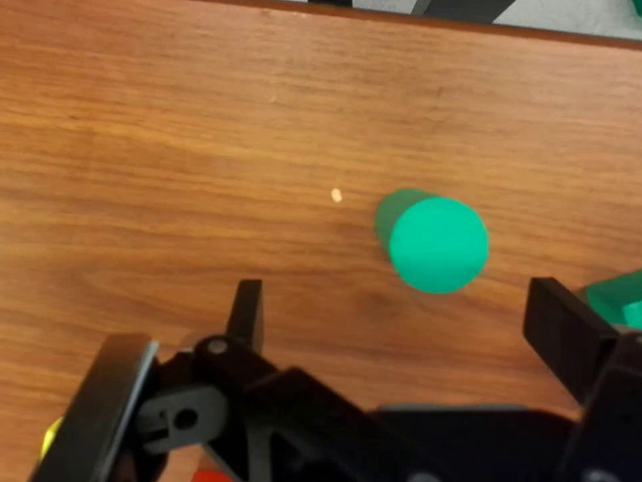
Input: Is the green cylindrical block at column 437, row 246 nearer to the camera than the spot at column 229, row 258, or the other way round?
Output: It's the green cylindrical block at column 437, row 246.
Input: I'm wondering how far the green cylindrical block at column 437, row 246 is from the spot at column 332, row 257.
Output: It comes to 2.7 inches.
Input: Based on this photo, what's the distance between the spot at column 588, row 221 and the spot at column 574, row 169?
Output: About 0.9 inches apart.
